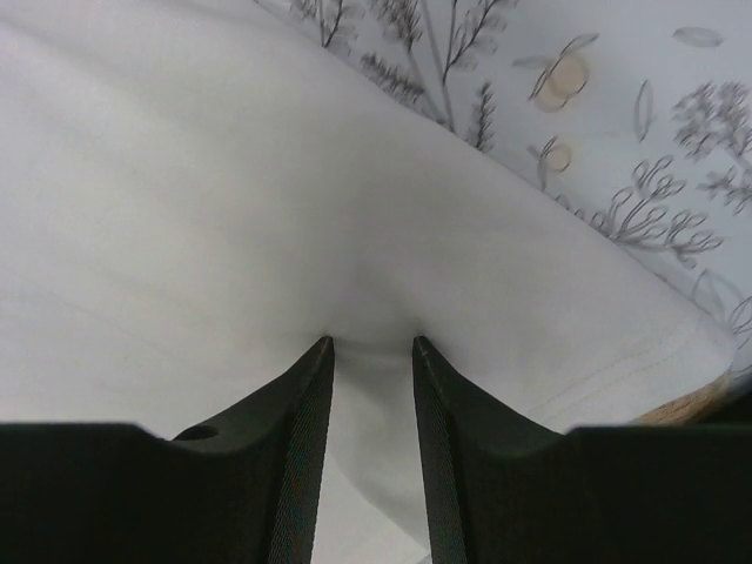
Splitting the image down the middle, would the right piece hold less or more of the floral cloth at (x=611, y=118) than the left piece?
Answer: more
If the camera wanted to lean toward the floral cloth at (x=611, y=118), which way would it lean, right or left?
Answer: right
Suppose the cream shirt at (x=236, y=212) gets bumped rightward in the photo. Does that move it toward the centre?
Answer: yes
